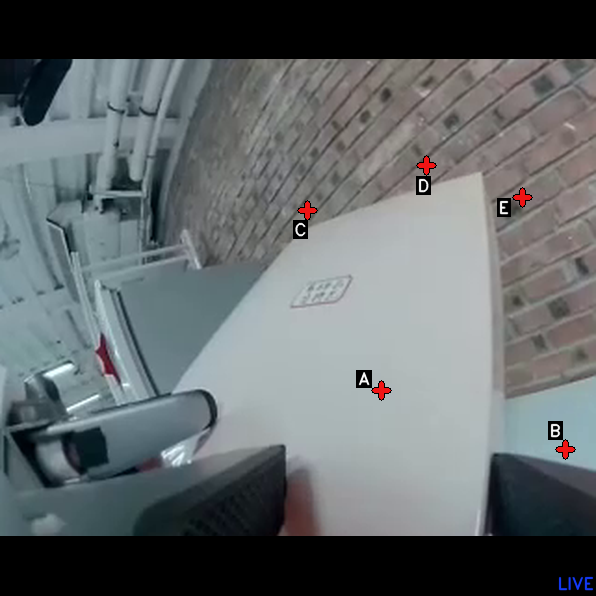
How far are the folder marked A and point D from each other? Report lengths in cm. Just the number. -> 64.3
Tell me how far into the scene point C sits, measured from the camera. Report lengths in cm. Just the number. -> 90.3
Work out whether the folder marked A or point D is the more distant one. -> point D
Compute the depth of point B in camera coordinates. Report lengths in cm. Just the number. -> 21.6
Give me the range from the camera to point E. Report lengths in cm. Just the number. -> 41.4
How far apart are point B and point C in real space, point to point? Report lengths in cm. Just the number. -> 89.2
